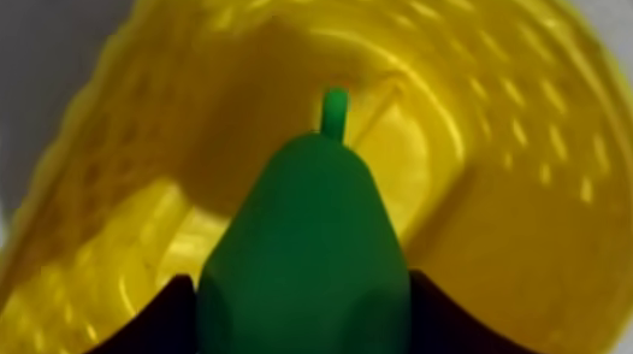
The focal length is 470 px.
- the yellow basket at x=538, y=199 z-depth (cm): 19.0
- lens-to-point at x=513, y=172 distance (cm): 20.5
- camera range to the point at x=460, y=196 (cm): 22.7
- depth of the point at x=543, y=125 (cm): 17.6
